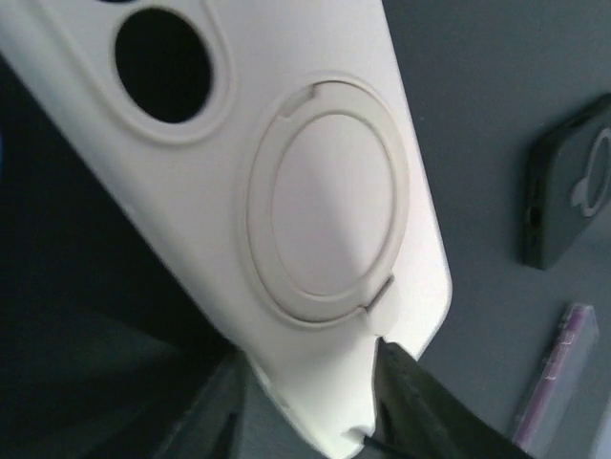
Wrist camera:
<question>Teleop question: on the wrist feed, do I drive up or down to aim at the white phone case at [325, 191]? Tell me briefly.</question>
<answer>Up, in its own frame.</answer>
